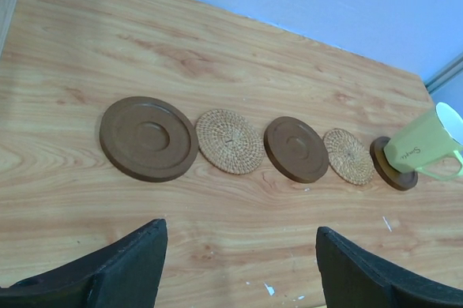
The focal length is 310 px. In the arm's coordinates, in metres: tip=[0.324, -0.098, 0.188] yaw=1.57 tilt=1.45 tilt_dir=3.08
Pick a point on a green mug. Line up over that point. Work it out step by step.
Green mug: pixel (438, 135)
Going straight down, the gripper lands at: (158, 301)
Gap right in the picture ≈ 0.354 m
Gap up in the picture ≈ 0.262 m
Picture right, in the arm's axes = (cos(yaw), sin(yaw)) = (cos(1.57), sin(1.57)) = (0.001, 1.000)
Picture up, in the arm's axes = (-sin(yaw), cos(yaw)) = (-1.000, 0.001)
Move = gap right × picture right + gap up × picture up = 0.354 × (0.001, 1.000) + 0.262 × (-1.000, 0.001) = (-0.262, 0.354) m
Target = tip + move = (0.324, -0.098) + (-0.262, 0.354) = (0.062, 0.256) m
Length of the move = √((-0.262)² + 0.354²) = 0.440 m
Lined up before moving (within 0.02 m)? 0.440 ≥ 0.02, so no
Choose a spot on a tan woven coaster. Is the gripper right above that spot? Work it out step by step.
Tan woven coaster: pixel (231, 143)
Going straight down, the gripper lands at: (158, 301)
Gap right in the picture ≈ 0.058 m
Gap up in the picture ≈ 0.205 m
Picture right, in the arm's axes = (cos(yaw), sin(yaw)) = (cos(1.57), sin(1.57)) = (0.001, 1.000)
Picture up, in the arm's axes = (-sin(yaw), cos(yaw)) = (-1.000, 0.001)
Move = gap right × picture right + gap up × picture up = 0.058 × (0.001, 1.000) + 0.205 × (-1.000, 0.001) = (-0.205, 0.058) m
Target = tip + move = (0.324, -0.098) + (-0.205, 0.058) = (0.119, -0.040) m
Length of the move = √((-0.205)² + 0.058²) = 0.213 m
Lined up (within 0.02 m)? 0.213 ≥ 0.02, so no
